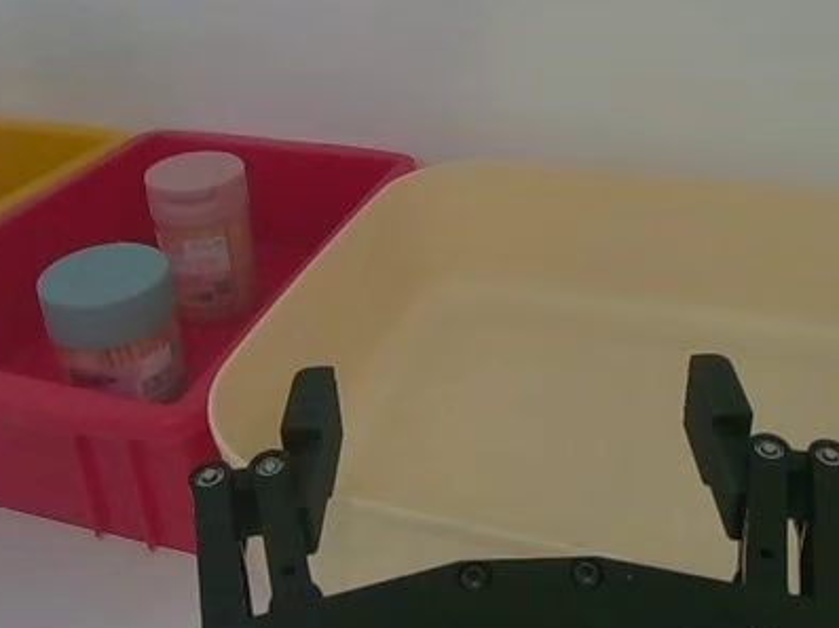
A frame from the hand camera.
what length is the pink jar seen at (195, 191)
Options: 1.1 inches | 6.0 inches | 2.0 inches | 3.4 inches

3.4 inches

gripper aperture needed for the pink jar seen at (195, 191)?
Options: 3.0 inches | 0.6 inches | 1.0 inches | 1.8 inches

1.8 inches

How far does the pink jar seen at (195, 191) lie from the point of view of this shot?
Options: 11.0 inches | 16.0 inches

16.0 inches

